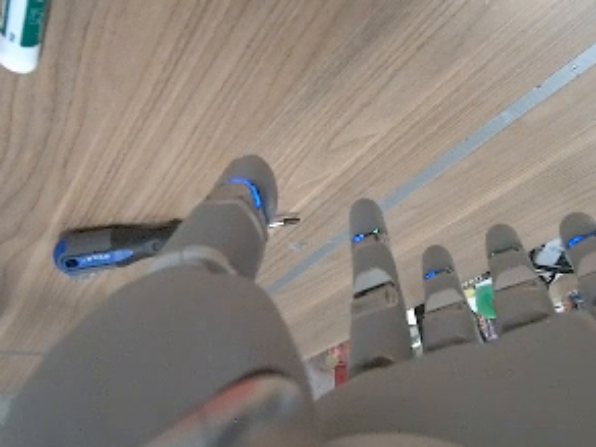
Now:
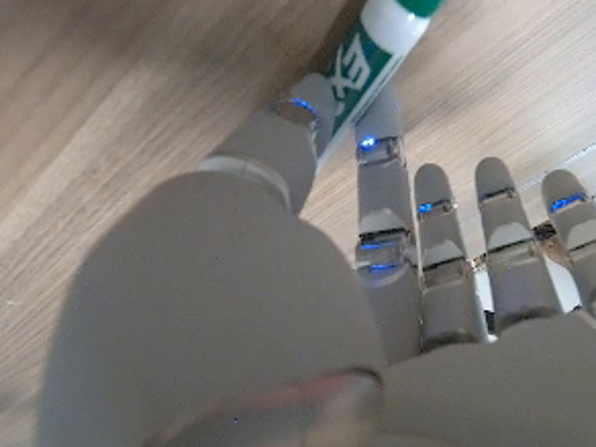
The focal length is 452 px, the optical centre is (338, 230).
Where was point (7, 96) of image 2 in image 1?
out of view
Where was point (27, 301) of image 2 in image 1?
out of view
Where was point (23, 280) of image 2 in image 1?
out of view
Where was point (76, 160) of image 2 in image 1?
out of view
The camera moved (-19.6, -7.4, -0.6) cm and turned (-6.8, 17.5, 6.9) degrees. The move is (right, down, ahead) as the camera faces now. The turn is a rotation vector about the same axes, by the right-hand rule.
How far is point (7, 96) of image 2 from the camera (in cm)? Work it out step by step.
Match in image 1: out of view, so can't triangulate
Depth ≈ 10.8 cm
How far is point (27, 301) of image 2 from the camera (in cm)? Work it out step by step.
Match in image 1: out of view, so can't triangulate
Depth ≈ 21.0 cm
